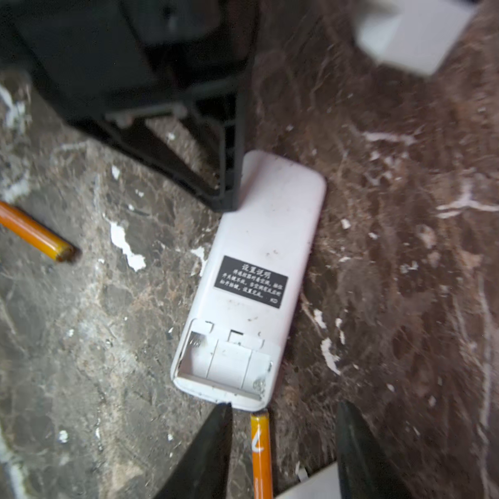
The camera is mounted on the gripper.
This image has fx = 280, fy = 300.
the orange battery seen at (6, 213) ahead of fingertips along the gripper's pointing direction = 8.1cm.
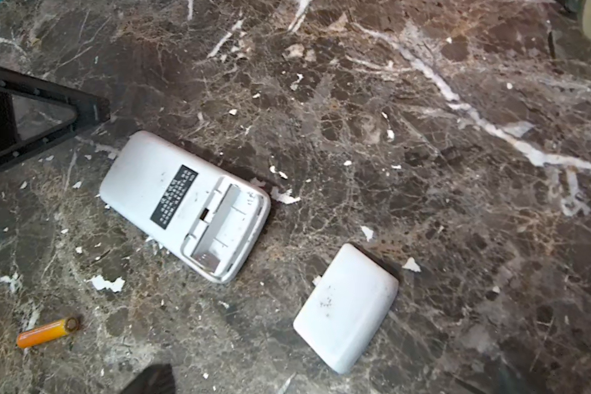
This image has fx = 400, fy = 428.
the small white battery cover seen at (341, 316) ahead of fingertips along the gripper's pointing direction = 7.9cm.
